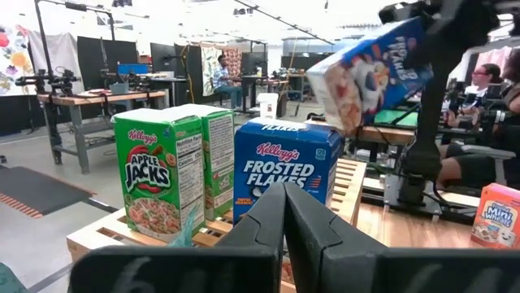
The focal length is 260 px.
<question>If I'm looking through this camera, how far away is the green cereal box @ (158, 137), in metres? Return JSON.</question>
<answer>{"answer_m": 0.232}</answer>
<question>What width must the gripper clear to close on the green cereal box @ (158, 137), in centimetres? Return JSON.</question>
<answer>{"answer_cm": 8.4}</answer>
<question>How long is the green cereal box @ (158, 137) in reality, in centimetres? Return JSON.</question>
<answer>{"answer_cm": 12.7}</answer>
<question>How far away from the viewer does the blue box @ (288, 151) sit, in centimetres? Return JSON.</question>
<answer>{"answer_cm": 19.1}</answer>
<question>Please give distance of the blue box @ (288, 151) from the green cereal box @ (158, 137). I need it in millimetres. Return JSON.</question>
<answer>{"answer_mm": 119}</answer>
